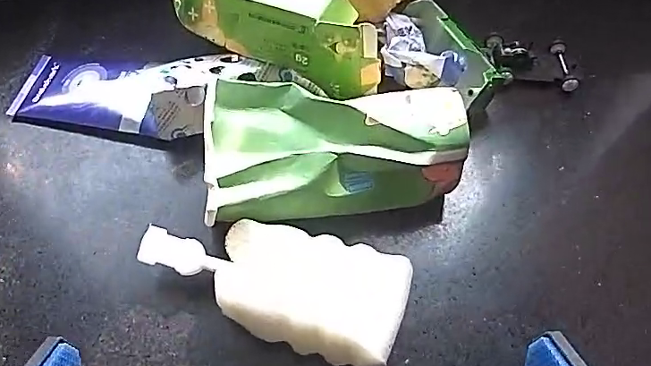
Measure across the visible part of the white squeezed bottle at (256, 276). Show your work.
True size ≈ 12.3 cm
Edges: (142, 241), (401, 320)
Apparent size = √((401 − 142)² + (320 − 241)²) = 271 px
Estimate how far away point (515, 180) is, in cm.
29.0
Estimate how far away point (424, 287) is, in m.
0.258
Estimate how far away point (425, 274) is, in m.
0.262
